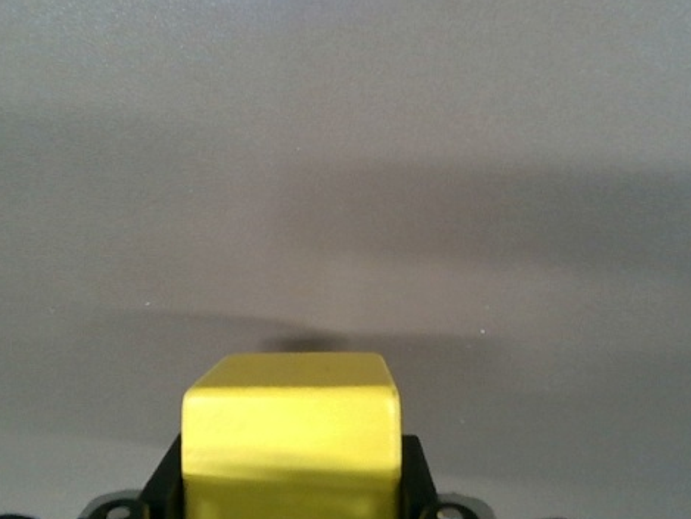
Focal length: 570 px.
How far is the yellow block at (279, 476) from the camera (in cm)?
12.6
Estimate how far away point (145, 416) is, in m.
0.208
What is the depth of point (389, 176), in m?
0.175
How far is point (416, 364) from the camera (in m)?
0.195
